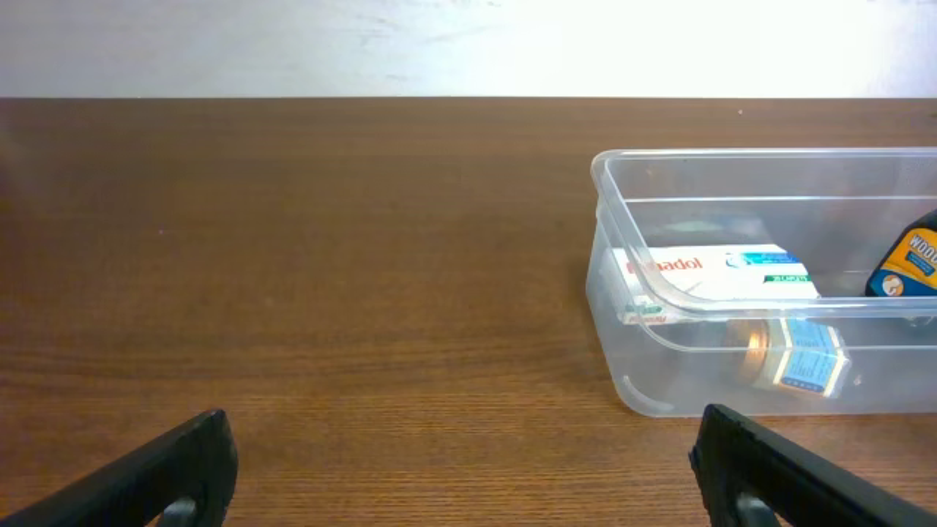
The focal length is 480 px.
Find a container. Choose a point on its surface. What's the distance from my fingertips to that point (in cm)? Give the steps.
Where the fingertips would meet: pixel (466, 432), depth: about 9.5 cm
Container: pixel (827, 204), depth: about 31.1 cm
Ahead = object depth - fingertip depth = 31.1 - 9.5 = 21.6 cm
Right of the fingertips: about 23.7 cm
Down from the fingertips: about -7.4 cm
Total distance = sqrt(ahead^2 + right^2 + down^2) = sqrt(21.6^2 + 23.7^2 + (-7.4)^2) = 32.9 cm
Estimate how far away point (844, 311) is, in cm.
20.2
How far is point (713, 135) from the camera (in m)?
0.525
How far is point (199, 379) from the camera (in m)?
0.273
